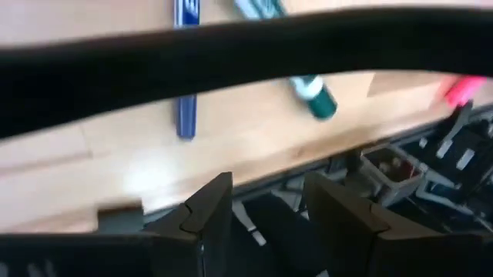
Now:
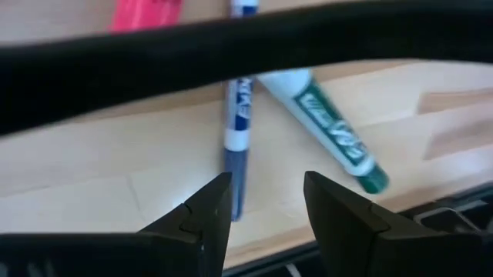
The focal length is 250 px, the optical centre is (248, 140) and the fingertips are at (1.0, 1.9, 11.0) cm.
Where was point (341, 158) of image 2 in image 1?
[296, 79]
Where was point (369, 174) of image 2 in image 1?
[318, 96]
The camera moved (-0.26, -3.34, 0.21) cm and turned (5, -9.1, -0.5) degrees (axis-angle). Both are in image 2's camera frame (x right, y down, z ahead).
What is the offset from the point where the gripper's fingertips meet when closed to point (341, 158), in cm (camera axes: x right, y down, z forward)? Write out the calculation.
Same point in image 1: (296, 79)
Lens distortion: small
Corrected for the turn = (296, 79) rotated by (-5, 9.1, 0.5) degrees = (338, 100)
Disparity in y = 100 - 158 = -58 px
Pixels from centre = 100 - 140 = -40 px
Depth = (focal length · move down - pixels from centre · move ahead) / disparity = (250 · (-3.34) - (-40) · 0.21) / (-58) = (-835 - (-8.4)) / (-58) = -826.6 / (-58) = 14.3 cm
Right of the camera = (x - centre x) · depth / focal length = (341 - 248) · 14.3 / 250 = 5.3 cm
Down from the camera = (y - centre y) · depth / focal length = (158 - 140) · 14.3 / 250 = 1.0 cm
Offset = (right, down, depth) - fingertips = (5.3, 1.0, 14.3) - (1.0, 1.9, 11.0) = (4.3, -0.9, 3.3) cm
Between the fingers? no
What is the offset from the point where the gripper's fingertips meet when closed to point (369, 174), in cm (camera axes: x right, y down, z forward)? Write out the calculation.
Same point in image 1: (318, 96)
Lens distortion: small
Corrected for the turn = (318, 96) rotated by (-5, 9.1, 0.5) degrees = (362, 117)
Disparity in y = 117 - 174 = -57 px
Pixels from centre = 117 - 140 = -23 px
Depth = (focal length · move down - pixels from centre · move ahead) / disparity = (250 · (-3.34) - (-23) · 0.21) / (-57) = (-835 - (-4.83)) / (-57) = -830.17 / (-57) = 14.6 cm
Right of the camera = (x - centre x) · depth / focal length = (369 - 248) · 14.6 / 250 = 7.1 cm
Down from the camera = (y - centre y) · depth / focal length = (174 - 140) · 14.6 / 250 = 2.0 cm
Offset = (right, down, depth) - fingertips = (7.1, 2.0, 14.6) - (1.0, 1.9, 11.0) = (6.1, 0.1, 3.6) cm
Between the fingers? no
